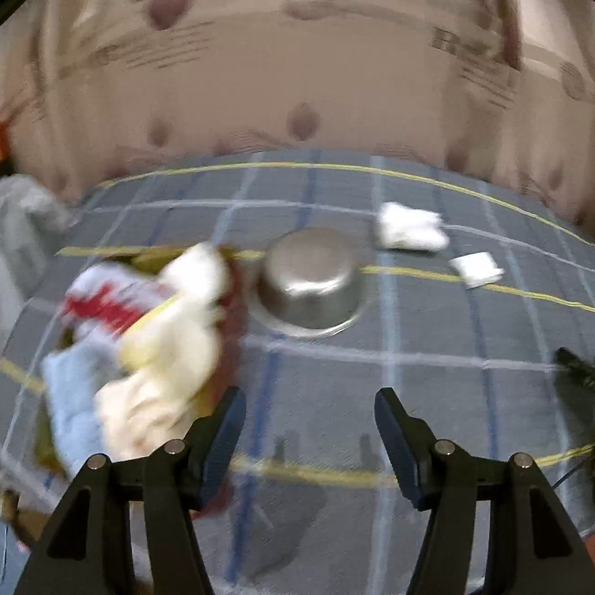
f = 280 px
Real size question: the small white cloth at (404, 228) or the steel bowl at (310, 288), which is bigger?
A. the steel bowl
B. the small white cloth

A. the steel bowl

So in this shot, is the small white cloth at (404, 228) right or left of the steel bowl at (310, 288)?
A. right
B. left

A. right

